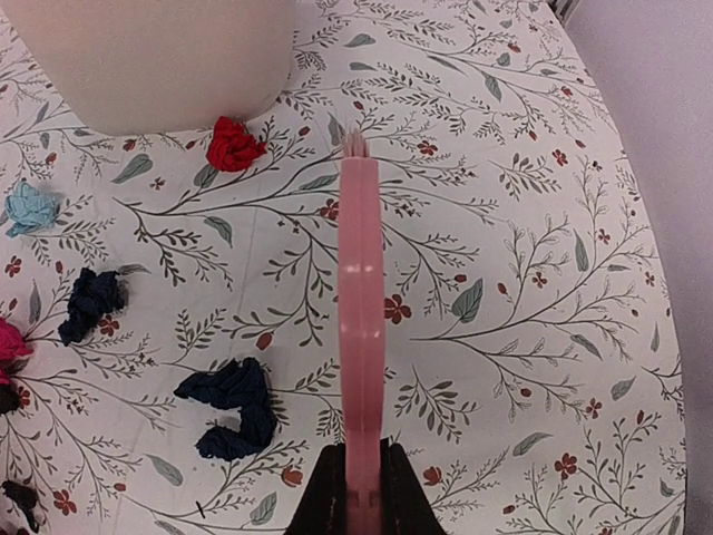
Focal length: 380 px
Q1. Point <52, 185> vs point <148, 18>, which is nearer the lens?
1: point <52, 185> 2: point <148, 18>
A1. 2

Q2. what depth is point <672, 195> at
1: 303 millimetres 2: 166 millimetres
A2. 1

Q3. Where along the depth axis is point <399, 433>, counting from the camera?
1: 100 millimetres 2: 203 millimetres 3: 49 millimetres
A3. 2

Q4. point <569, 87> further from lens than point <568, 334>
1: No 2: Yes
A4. 2

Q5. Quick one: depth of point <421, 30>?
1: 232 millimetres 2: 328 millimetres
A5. 2

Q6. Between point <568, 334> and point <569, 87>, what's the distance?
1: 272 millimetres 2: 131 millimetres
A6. 1

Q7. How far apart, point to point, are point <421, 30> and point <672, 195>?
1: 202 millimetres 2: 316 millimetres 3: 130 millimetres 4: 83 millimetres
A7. 2

